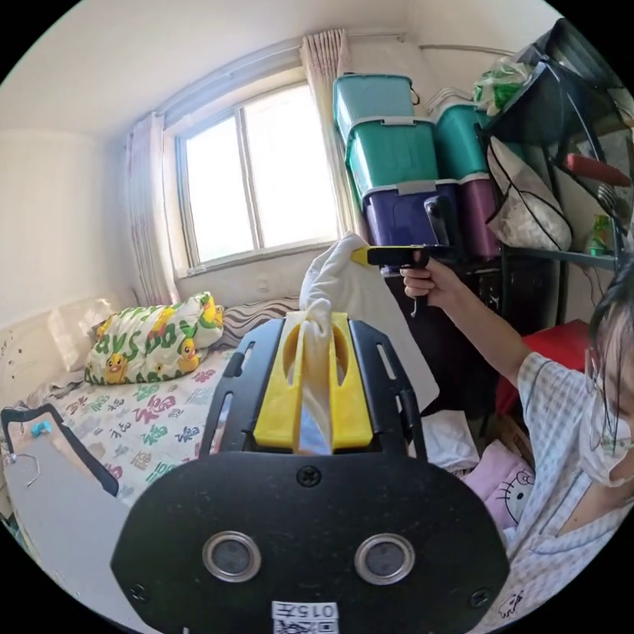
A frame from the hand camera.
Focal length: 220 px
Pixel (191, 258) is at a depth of 2.37 m.
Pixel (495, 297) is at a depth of 0.88 m.
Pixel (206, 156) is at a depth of 1.97 m.
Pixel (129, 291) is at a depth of 2.29 m.
